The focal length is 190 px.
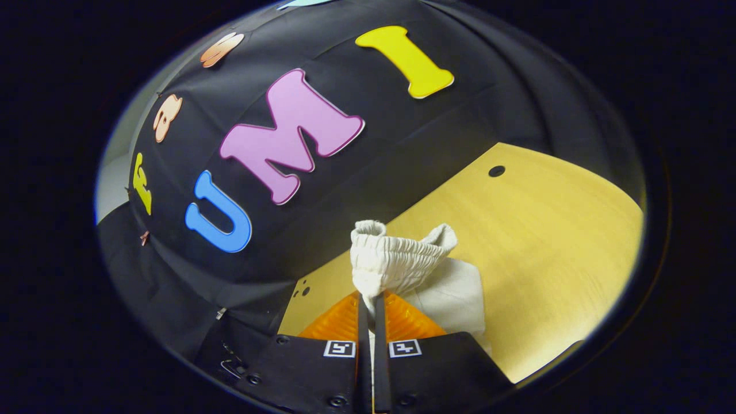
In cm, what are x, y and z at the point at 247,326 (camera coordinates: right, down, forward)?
(-70.1, 74.7, 68.6)

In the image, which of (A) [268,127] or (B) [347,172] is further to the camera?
(B) [347,172]

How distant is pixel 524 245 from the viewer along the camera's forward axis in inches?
9.13

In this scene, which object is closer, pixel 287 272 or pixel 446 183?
pixel 446 183

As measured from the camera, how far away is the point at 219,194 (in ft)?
1.50

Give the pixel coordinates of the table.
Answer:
(546, 230)

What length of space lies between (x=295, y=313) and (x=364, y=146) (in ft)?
2.48

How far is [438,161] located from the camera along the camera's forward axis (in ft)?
1.78

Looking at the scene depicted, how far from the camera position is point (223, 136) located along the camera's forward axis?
1.184 ft

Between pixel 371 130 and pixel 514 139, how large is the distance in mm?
547

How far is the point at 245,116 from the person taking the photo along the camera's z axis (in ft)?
1.15

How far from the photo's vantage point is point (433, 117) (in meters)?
0.45

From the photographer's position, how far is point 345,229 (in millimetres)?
642

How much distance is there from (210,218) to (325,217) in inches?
17.69

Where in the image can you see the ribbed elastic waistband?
[397, 256]

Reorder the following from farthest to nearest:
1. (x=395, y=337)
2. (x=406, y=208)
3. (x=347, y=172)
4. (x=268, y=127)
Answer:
(x=406, y=208) → (x=347, y=172) → (x=268, y=127) → (x=395, y=337)

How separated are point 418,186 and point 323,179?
30.3cm

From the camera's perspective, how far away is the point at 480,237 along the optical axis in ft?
1.08

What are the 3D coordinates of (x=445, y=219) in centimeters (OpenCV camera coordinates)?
(20.1, 2.4, 45.7)
